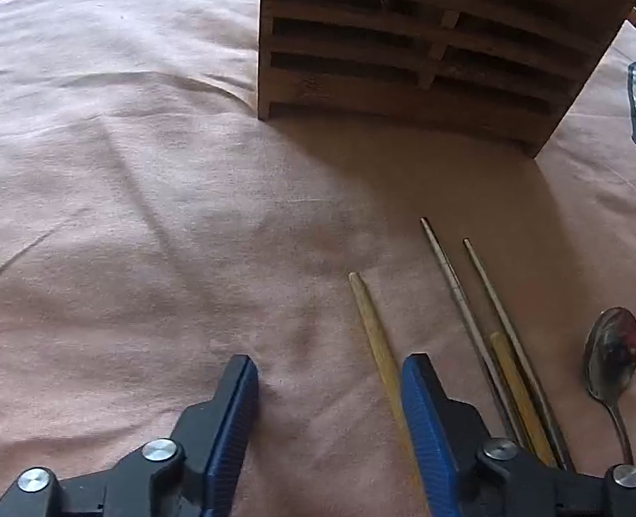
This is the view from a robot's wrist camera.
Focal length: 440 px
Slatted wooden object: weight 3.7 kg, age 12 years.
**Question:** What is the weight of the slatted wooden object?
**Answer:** It weighs 3.7 kg.

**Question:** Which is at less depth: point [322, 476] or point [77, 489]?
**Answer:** Point [77, 489].

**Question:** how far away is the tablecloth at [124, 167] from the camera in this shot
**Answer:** 0.170 m.

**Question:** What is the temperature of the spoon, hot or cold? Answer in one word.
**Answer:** Unknown

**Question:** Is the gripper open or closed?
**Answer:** The gripper is open.

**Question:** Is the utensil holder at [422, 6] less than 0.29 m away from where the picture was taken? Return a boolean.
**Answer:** True

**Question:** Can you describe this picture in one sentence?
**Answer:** A gripper with blue-padded fingers is above a wrinkled pinkish cloth, with chopstick-like metal and wooden sticks, a metal spoon and a slatted wooden object on it.

